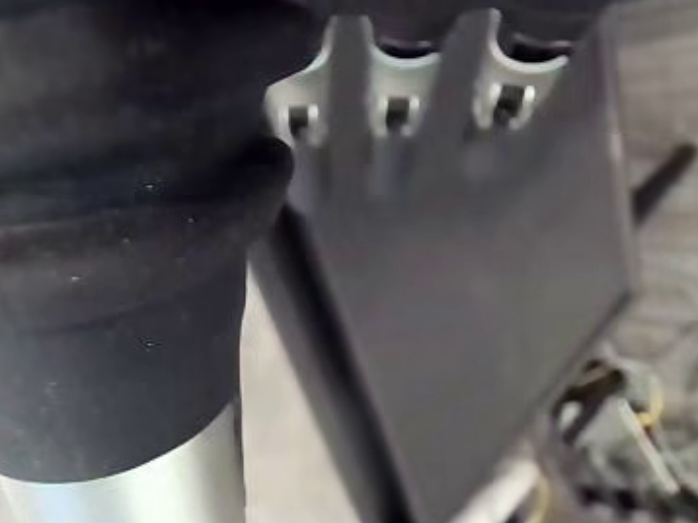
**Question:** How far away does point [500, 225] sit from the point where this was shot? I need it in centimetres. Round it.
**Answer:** 41

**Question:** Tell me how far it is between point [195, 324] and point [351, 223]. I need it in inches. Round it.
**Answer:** 10

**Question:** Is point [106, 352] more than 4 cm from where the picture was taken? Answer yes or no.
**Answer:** yes

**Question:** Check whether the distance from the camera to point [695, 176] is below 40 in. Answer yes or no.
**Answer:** yes

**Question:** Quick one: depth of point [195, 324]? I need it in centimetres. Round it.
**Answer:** 8

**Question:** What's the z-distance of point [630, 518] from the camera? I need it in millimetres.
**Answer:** 1059

